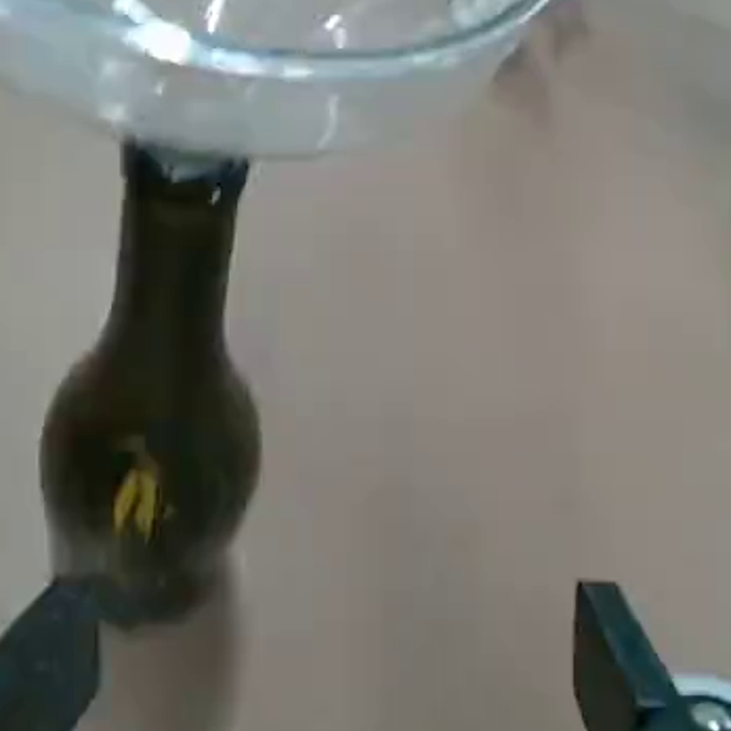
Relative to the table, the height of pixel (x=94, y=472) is 17 centimetres.
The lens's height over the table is 43 centimetres.
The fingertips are 28 centimetres off the table.
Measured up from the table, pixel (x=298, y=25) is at 34 centimetres.
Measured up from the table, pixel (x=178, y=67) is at 36 centimetres.
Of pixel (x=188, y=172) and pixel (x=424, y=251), pixel (x=424, y=251) is lower.
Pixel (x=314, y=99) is 36 centimetres above the table.
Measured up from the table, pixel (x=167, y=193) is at 29 centimetres.
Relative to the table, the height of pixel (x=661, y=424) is 0 centimetres.
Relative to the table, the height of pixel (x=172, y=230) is 28 centimetres.
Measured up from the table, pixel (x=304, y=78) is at 36 centimetres.
